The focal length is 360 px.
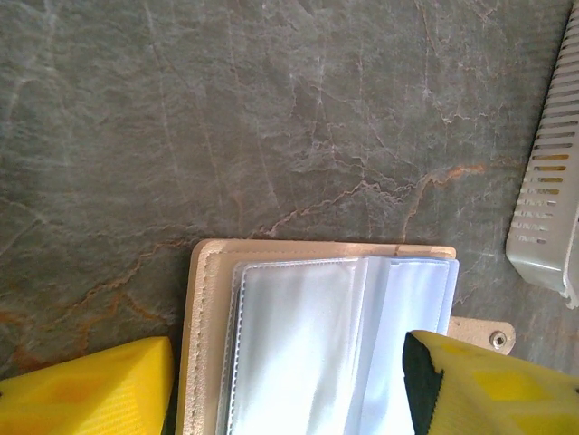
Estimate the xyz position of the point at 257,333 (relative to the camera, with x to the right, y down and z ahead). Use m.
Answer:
(-0.008, 0.034, 0.104)

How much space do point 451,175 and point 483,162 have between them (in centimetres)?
4.5

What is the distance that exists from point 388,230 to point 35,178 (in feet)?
0.435

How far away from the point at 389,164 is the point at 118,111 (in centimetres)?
11.2

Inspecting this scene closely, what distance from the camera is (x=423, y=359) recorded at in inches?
3.07

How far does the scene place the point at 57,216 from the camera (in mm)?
75

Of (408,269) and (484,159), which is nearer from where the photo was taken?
(408,269)

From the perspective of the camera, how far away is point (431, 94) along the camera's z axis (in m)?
0.171

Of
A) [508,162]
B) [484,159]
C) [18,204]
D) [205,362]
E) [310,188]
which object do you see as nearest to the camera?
[18,204]

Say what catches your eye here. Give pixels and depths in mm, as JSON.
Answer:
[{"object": "sleeves", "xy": [288, 367], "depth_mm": 113}]

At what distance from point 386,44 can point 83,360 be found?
0.484 feet

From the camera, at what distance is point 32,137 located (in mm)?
70

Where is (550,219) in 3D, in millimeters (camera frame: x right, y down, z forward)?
(189, 1, 251)

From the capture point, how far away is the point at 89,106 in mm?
76

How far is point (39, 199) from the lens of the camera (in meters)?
0.072

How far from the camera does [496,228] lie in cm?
25.6

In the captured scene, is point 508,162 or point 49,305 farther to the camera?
point 508,162

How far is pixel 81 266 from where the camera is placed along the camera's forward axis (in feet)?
0.260
